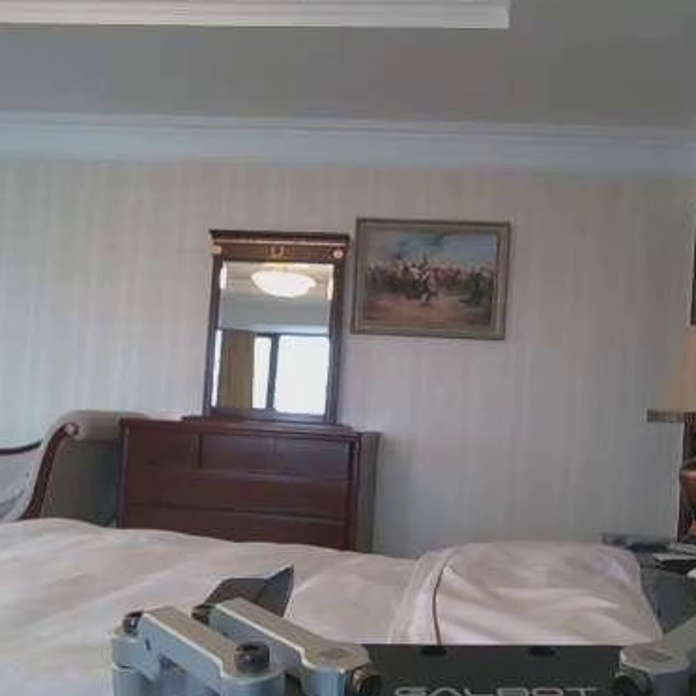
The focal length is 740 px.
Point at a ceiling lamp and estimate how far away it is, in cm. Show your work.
Pixel: (287, 285)
Edge pixels: (255, 283), (315, 283)
Apparent span = 315 − 255 = 60 px
Physical span ≈ 31.2 cm
Distance = focal length × physical span / apparent span = 740 × 31.2 / 60 = 384.8 cm
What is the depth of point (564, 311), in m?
3.668
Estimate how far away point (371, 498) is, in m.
3.665
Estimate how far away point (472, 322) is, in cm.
370.2
